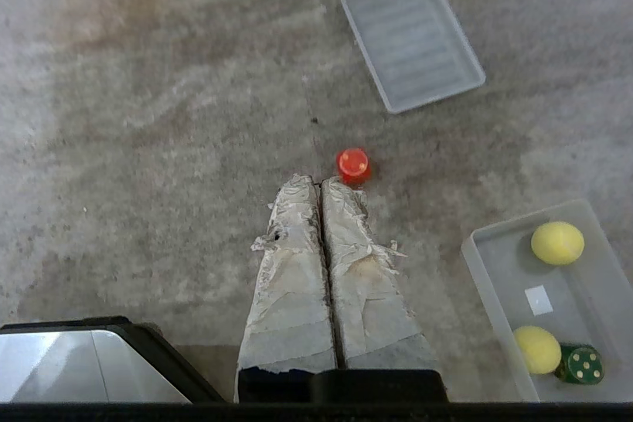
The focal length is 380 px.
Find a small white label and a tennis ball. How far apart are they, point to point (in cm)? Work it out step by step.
Small white label: pixel (537, 295), depth ≈ 58.7 cm
Tennis ball: pixel (557, 242), depth ≈ 54.9 cm
Offset across the image ≈ 8.6 cm
Depth offset = 58.7 - 54.9 = 3.8 cm
Distance = sqrt(offset across the image^2 + depth offset^2) = sqrt(8.6^2 + 3.8^2) = 9.4 cm
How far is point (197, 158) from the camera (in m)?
0.70
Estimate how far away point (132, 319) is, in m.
0.65
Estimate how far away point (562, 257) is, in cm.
54.9
